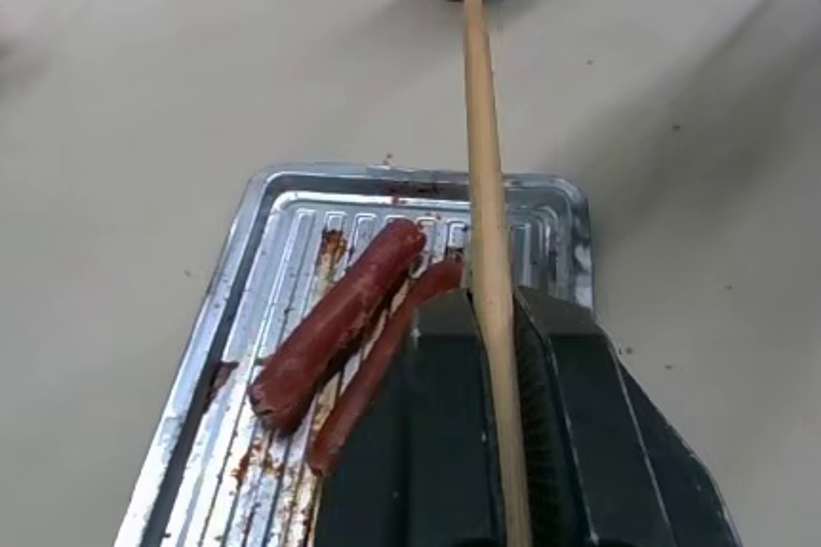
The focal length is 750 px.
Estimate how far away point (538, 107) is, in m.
0.347
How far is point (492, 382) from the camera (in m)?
0.078
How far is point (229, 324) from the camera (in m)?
0.265
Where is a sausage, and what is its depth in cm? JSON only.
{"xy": [294, 372], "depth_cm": 23.6}
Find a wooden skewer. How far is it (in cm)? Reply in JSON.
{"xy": [488, 216], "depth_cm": 9.6}
